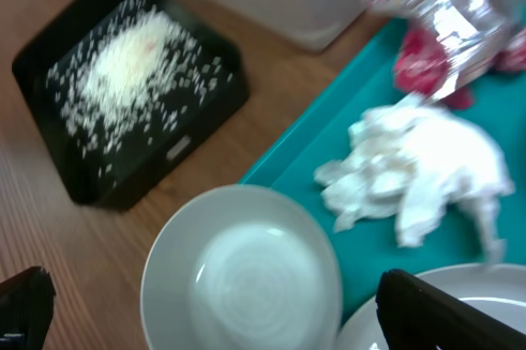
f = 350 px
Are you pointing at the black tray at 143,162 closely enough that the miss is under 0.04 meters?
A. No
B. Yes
A. No
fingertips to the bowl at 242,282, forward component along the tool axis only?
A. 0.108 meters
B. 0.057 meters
A. 0.108 meters
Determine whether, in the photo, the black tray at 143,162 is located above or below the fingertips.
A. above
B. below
A. above
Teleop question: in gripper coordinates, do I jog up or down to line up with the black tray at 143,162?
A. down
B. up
A. down
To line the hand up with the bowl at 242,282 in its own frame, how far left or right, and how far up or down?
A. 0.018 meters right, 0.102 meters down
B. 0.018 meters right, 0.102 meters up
A. 0.018 meters right, 0.102 meters down
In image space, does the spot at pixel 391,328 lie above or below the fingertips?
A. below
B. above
A. below
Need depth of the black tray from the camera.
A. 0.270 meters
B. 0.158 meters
A. 0.270 meters
